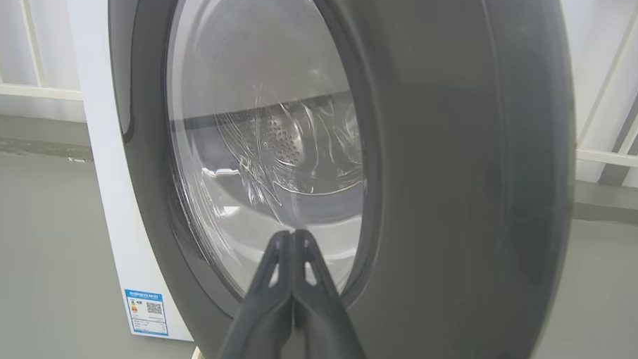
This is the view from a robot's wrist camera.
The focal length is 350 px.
### Camera distance of pixel 603,241?
Options: 45 cm | 115 cm | 72 cm
115 cm

### How far off is pixel 634,49 from pixel 83,219?
Options: 255 cm | 122 cm | 84 cm | 176 cm
176 cm

### Let me know the depth of pixel 593,218.
Options: 80 cm | 207 cm | 129 cm
129 cm

### Give the depth of pixel 16,84 relative to the camera.
Options: 256 cm | 111 cm | 168 cm | 73 cm
111 cm

### Camera distance of pixel 41,346?
Options: 21 cm | 93 cm | 35 cm | 57 cm
57 cm

